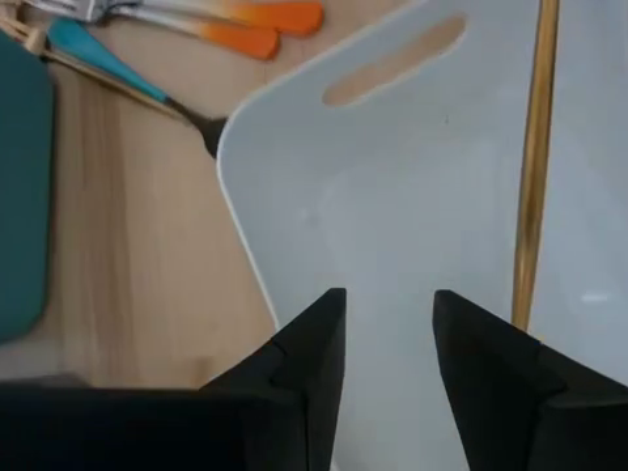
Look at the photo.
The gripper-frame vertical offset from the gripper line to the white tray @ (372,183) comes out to 0.009 meters up.
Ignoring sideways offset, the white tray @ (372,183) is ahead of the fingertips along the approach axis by 0.114 meters.
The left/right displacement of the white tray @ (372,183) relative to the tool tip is 0.004 meters to the left.
